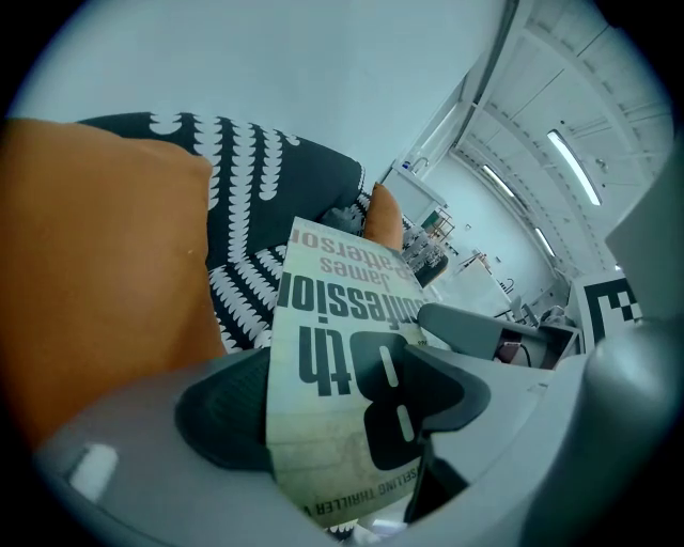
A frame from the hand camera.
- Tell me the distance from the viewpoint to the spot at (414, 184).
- 108.6 cm.
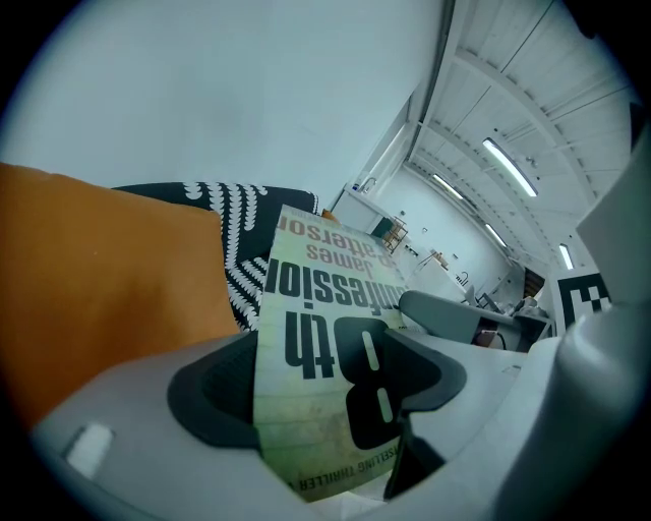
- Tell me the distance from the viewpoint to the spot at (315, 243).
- 14.5 cm.
